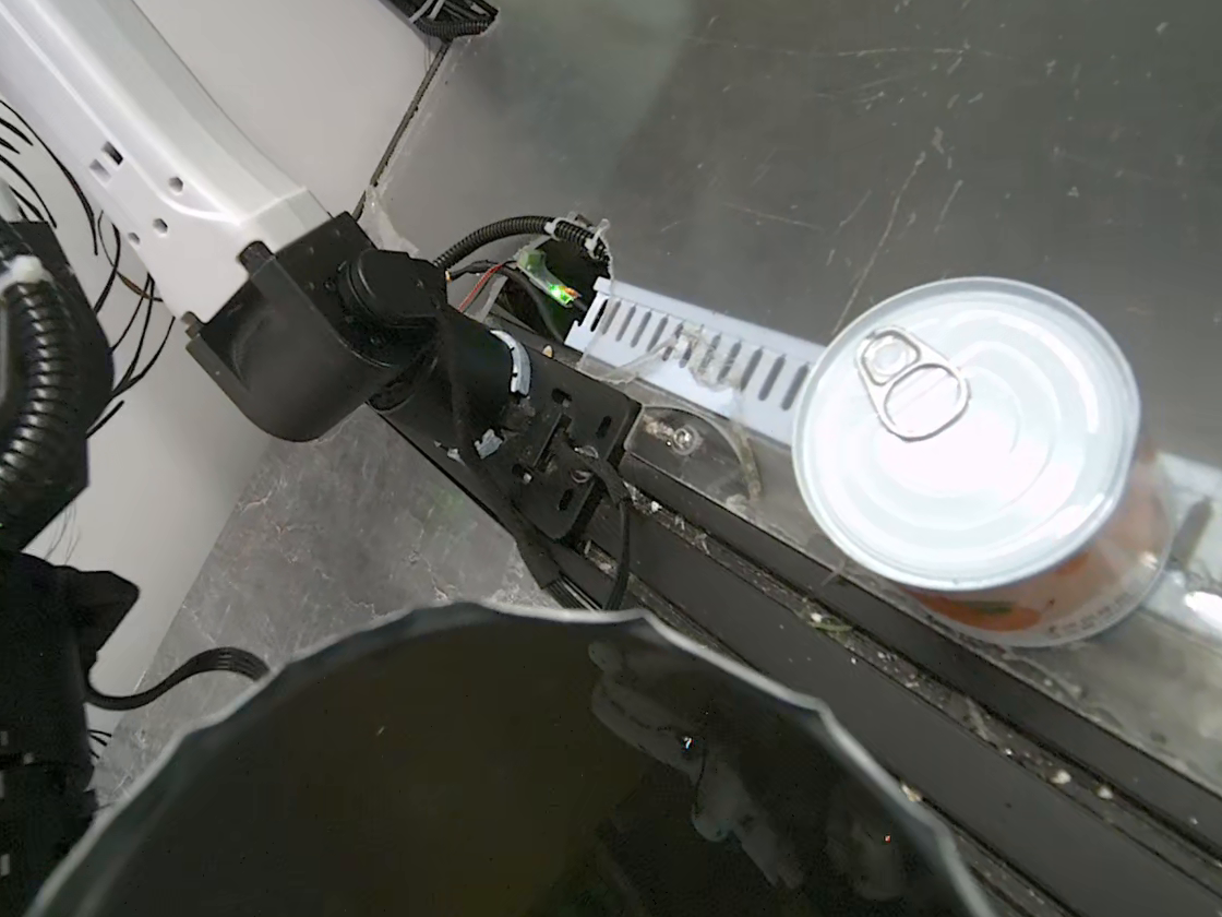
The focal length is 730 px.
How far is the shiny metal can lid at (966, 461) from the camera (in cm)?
17.3
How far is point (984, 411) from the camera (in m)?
0.177
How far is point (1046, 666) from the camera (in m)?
0.200
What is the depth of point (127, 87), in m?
0.267
